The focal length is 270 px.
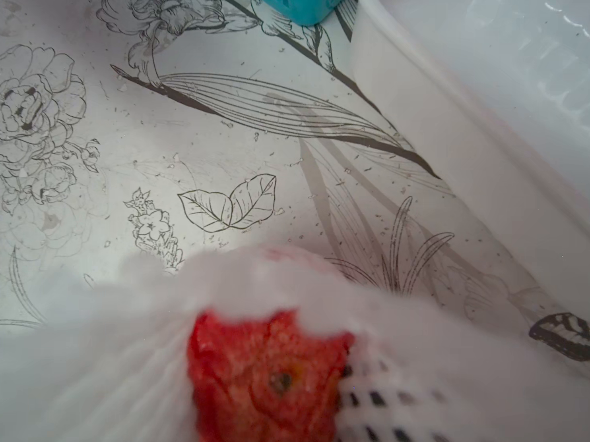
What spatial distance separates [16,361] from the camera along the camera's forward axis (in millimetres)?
145

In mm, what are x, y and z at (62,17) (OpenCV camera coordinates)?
(-194, -159, 197)

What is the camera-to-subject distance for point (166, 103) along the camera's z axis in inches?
7.29

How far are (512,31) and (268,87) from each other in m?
0.171

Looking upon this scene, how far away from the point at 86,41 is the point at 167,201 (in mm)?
150

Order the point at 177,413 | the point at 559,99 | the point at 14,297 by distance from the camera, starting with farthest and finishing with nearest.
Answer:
the point at 559,99
the point at 14,297
the point at 177,413

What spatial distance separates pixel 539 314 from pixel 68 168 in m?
0.307

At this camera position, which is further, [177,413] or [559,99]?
[559,99]

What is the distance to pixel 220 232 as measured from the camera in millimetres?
168

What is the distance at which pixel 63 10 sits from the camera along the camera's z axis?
199 mm

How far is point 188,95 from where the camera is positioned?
0.187 metres

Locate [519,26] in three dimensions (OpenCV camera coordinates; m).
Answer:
(0.152, -0.126, 0.201)

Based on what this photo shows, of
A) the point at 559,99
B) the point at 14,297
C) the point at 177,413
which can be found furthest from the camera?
the point at 559,99

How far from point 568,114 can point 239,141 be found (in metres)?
0.210

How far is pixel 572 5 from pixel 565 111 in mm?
66

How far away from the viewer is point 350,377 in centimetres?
7.1

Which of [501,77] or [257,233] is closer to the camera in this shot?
[257,233]

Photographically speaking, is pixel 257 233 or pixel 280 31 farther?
pixel 280 31

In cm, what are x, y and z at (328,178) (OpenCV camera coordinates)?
(2.1, -2.7, 17.9)

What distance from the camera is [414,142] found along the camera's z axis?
0.171 metres

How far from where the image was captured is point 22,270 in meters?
0.157

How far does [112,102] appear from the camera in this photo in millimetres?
183

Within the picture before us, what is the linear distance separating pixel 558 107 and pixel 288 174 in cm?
17.6
